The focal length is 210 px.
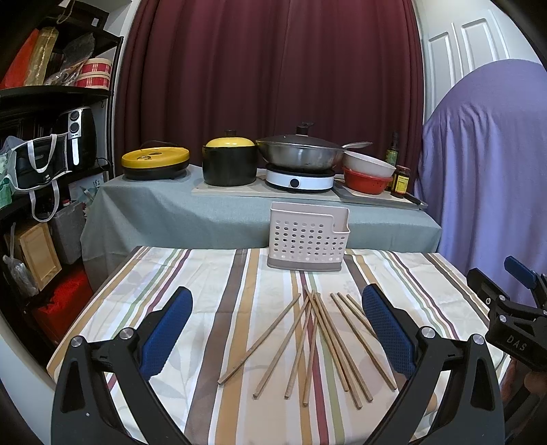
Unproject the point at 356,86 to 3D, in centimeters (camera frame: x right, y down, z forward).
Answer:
(43.3, -77.7, 88.0)

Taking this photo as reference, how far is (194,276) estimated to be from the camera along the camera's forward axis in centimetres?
44.5

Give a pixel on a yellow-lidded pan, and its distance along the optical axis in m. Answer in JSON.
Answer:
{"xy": [156, 164], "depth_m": 0.638}

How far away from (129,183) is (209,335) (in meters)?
0.63

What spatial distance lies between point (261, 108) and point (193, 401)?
1187 millimetres

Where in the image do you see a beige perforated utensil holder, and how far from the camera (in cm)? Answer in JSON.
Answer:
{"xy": [308, 236], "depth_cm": 46.9}

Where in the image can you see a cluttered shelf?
[41,137]

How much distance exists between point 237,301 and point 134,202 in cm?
53.6

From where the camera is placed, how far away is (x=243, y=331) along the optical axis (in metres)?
0.32

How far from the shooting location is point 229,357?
0.889 ft

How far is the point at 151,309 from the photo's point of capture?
1.074 feet

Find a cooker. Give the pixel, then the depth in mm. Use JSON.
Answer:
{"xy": [301, 161], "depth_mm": 634}

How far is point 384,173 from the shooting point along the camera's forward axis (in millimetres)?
678

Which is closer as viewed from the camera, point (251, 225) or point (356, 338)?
point (356, 338)

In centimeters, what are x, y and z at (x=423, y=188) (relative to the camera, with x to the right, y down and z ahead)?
(76.5, -21.8, 87.4)

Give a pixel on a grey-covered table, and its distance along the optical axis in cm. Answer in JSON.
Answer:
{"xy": [171, 209], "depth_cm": 61.4}

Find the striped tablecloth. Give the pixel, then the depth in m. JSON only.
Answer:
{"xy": [212, 342], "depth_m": 0.291}

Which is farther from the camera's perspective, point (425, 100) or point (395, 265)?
point (425, 100)

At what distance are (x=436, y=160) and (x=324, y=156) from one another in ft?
2.15

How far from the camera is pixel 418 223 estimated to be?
0.64m

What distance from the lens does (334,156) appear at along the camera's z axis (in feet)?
2.09

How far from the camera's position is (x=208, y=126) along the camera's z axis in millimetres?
1002

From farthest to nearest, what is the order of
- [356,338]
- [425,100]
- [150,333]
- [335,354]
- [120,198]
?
[425,100], [120,198], [356,338], [335,354], [150,333]
